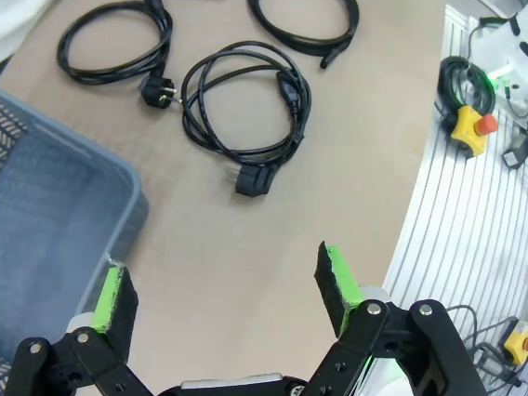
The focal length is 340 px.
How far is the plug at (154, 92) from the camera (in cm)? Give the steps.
Actual span ≈ 4.0 cm
Opposite edges: (143, 98), (173, 84)
Span in pixels = sqrt((173 - 143)^2 + (98 - 84)^2) = 33 px
Distance = focal length * actual span / span in pixels = 340 * 4.0 / 33 = 41.2 cm
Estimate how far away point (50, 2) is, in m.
0.423
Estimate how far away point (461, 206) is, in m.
0.571
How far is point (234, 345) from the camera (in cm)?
36.0
